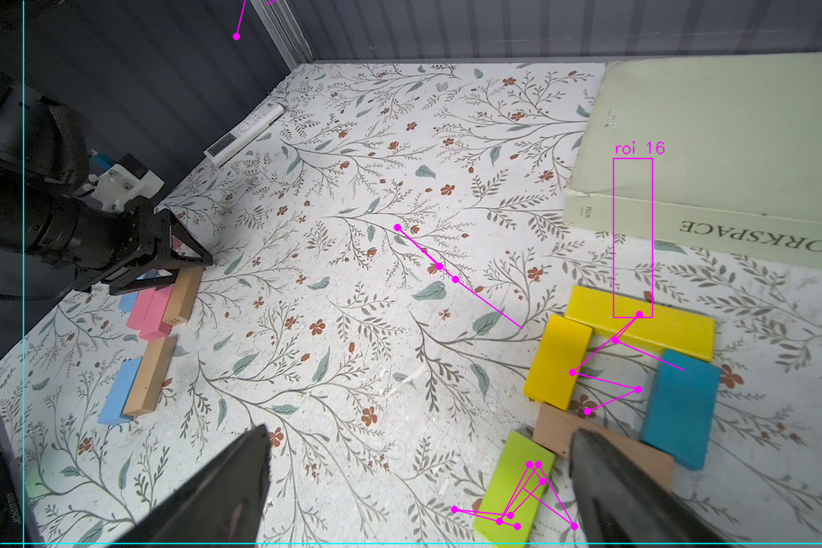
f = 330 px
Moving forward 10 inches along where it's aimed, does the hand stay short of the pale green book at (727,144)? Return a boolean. False
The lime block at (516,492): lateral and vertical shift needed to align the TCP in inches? 2.2 inches right / 4.7 inches down.
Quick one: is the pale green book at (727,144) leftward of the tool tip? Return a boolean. False
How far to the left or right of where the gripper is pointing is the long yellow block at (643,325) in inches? 6.1 inches right.
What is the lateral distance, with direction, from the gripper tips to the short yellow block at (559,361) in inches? 3.8 inches right.
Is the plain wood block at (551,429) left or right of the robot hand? Right.
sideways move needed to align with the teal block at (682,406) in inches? 6.2 inches right.
